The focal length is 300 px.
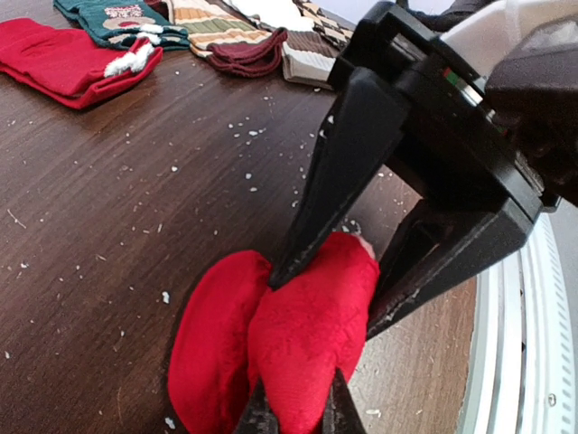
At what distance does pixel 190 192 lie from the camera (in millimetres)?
148

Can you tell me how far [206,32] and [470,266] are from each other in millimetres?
294

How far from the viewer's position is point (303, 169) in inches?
7.32

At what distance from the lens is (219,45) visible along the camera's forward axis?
0.745 feet

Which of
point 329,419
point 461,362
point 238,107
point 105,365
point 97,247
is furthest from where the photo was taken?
point 238,107

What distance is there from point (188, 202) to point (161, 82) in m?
0.12

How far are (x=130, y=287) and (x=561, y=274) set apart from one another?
37.2 centimetres

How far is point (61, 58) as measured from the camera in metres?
0.16

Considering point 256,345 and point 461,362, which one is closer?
point 256,345

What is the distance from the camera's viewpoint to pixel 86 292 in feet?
0.33

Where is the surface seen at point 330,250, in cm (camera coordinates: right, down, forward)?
(1.2, 0.9, 10.6)

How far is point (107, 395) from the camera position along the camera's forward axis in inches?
3.29

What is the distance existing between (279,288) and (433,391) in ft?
0.33

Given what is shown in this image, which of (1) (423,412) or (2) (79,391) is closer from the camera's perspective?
(2) (79,391)

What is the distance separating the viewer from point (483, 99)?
0.259 ft

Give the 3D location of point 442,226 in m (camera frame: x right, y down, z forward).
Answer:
(0.055, 0.000, 0.106)

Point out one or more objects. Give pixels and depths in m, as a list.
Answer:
- red sock (307,335): 0.079 m

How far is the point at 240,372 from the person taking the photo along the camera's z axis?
0.09 m
